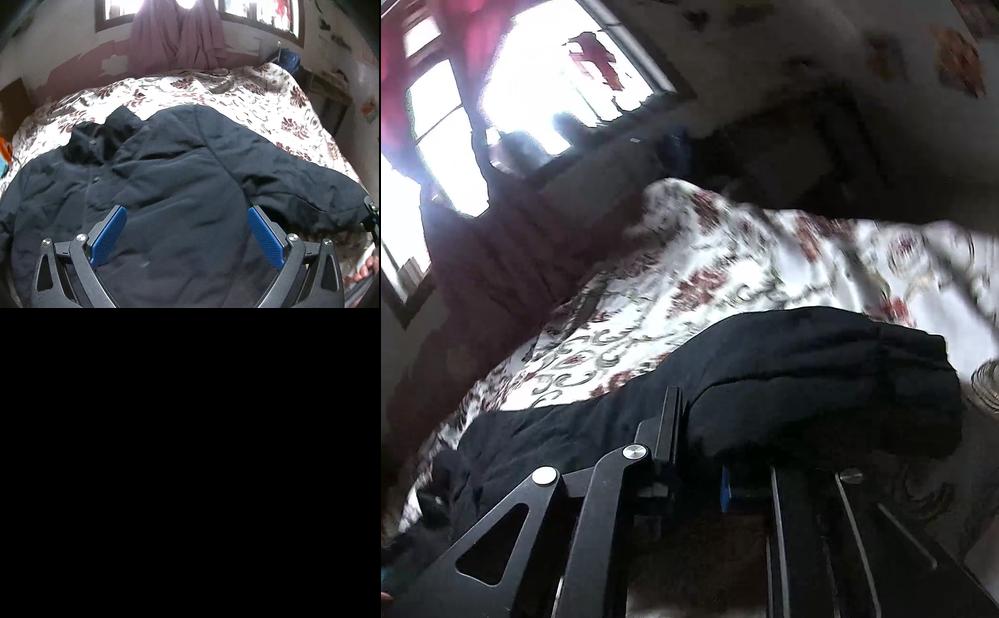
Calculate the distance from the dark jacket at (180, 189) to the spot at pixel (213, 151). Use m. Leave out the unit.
0.082
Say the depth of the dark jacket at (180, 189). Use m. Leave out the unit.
0.191
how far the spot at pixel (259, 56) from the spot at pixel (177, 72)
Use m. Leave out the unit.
0.726
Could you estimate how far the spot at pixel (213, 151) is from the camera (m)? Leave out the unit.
0.225
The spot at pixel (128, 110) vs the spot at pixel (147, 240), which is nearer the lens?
spot at pixel (147, 240)
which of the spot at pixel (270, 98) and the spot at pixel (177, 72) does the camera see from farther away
spot at pixel (177, 72)
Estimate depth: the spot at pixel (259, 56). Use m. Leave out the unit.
0.850
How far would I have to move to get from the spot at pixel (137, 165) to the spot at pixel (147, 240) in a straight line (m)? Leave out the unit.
0.126
